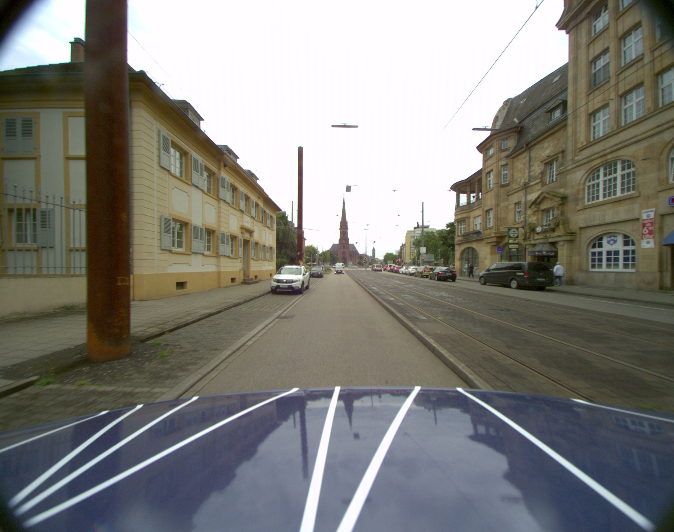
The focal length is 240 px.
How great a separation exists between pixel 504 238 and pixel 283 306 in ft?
78.1

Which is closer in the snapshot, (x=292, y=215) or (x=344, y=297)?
(x=344, y=297)

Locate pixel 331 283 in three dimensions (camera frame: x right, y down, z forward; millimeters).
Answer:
(-559, 1356, 21043)

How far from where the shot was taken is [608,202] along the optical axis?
1436 centimetres

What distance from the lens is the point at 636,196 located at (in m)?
13.0

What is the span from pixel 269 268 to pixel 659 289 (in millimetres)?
25747

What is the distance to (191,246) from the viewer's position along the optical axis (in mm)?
10923

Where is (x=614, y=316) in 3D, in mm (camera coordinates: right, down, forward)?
(8740, 1511, 7489)

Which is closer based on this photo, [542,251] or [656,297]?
[656,297]

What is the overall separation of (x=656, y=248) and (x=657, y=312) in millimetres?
6569

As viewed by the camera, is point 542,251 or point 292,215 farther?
point 292,215

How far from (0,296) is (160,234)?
13.8 feet

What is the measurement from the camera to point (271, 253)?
80.0ft

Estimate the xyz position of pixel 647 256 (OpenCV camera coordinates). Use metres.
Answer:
(16.46, -0.66, 12.59)

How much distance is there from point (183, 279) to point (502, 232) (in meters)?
26.6

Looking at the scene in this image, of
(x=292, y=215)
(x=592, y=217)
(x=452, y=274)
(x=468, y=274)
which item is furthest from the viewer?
(x=292, y=215)

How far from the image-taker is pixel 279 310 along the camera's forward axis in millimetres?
9205

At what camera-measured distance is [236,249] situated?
15.5 metres

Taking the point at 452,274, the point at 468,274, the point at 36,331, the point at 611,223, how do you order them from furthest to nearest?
the point at 468,274 > the point at 452,274 > the point at 611,223 > the point at 36,331

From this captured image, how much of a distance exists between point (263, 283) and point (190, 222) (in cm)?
843

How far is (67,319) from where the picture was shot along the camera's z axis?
20.4 feet

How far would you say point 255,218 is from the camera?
19.4 meters

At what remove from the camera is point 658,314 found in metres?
8.23
